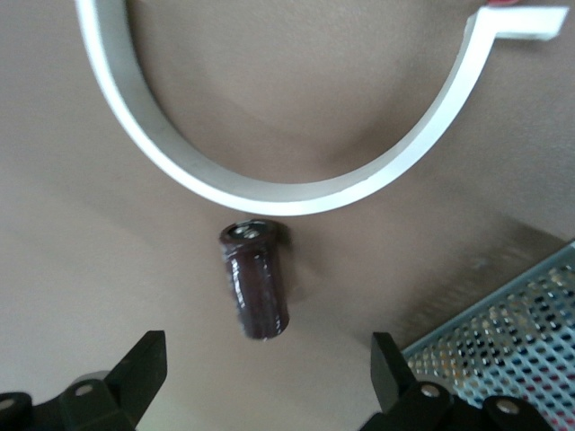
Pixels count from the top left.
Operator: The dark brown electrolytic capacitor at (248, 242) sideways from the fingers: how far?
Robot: 0.011 meters left.
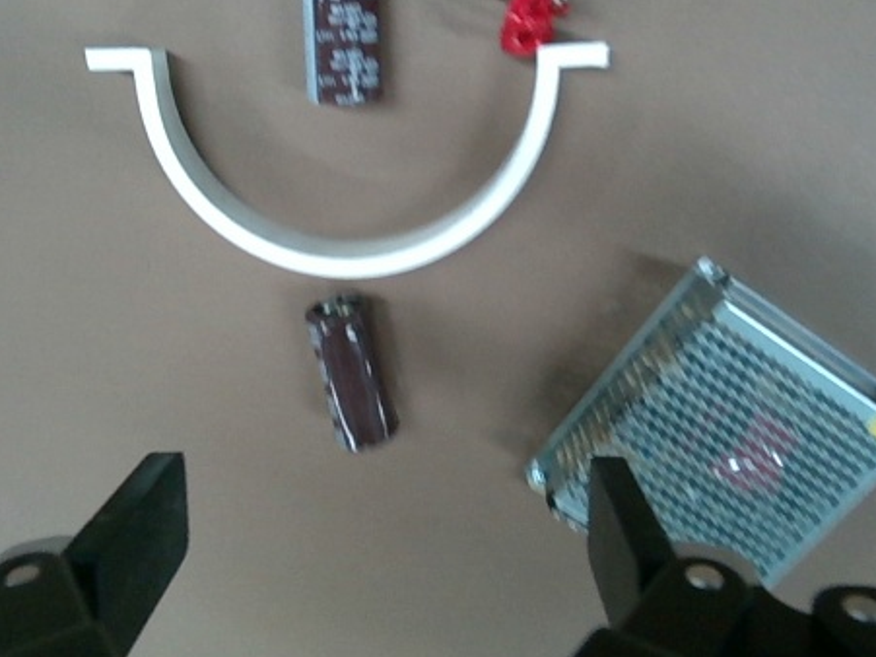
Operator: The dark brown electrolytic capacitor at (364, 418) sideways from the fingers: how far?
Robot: 0.019 meters left.
